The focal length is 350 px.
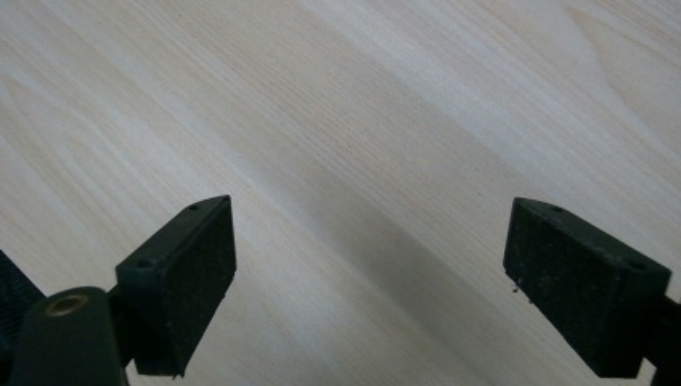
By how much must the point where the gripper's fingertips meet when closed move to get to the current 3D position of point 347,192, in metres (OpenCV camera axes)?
(-0.005, -0.007, 0.045)

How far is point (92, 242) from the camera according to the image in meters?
0.170

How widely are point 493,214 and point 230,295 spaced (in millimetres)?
123

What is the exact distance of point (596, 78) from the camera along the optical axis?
0.483 ft

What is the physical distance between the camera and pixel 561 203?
147 mm

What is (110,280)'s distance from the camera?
6.62 inches

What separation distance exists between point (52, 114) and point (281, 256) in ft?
0.458

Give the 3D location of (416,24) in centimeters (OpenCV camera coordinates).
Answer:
(3.5, -7.6, 15.7)

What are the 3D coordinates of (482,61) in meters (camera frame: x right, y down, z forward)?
(0.063, -0.057, 0.153)

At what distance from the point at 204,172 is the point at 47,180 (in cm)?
8.4

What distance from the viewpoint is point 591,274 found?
2.90 inches

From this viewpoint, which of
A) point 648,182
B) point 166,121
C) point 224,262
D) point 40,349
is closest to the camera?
point 40,349

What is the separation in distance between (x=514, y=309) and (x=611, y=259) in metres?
0.088

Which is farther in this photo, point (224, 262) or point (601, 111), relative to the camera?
point (601, 111)

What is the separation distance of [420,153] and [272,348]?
11.0 cm

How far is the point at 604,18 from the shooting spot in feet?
0.485

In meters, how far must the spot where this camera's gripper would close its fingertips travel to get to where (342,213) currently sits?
0.046

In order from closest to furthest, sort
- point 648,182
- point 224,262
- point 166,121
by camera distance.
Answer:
point 224,262, point 648,182, point 166,121

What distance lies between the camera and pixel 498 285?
14.8 cm

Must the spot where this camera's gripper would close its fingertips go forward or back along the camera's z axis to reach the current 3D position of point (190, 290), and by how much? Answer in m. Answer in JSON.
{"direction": "back", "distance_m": 0.036}

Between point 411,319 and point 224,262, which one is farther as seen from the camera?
point 411,319

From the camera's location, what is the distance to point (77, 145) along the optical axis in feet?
0.571

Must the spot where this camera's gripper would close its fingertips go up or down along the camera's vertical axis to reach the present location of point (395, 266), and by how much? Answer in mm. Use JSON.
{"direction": "down", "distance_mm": 26}

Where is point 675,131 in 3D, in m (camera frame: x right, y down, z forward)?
(0.138, -0.025, 0.143)

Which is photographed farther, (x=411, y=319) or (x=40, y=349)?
(x=411, y=319)

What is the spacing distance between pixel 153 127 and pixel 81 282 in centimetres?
8.4

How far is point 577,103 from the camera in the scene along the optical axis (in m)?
0.148
